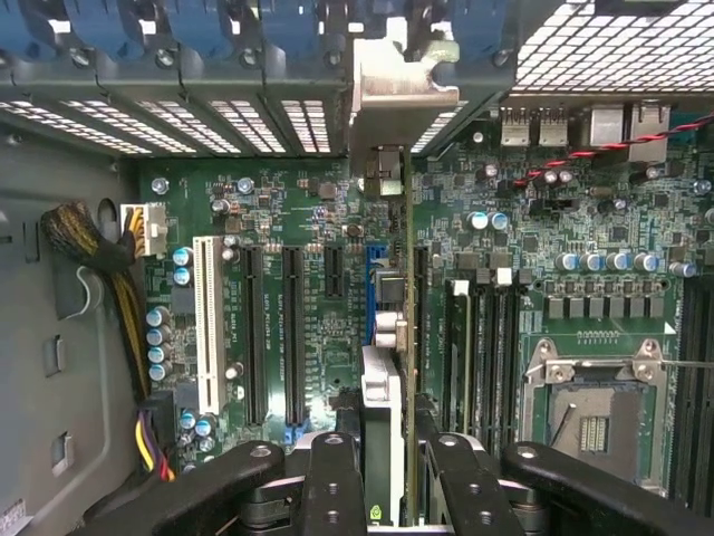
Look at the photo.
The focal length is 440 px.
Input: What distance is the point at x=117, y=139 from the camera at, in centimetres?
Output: 16.5 centimetres
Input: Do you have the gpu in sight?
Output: Yep
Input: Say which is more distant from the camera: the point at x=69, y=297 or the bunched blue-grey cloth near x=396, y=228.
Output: I'd need a view that shows the bunched blue-grey cloth, and this one doesn't.
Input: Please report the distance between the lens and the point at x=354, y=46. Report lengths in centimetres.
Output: 10.7 centimetres
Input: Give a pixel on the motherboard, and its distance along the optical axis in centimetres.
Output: x=279, y=200, 21.6 centimetres
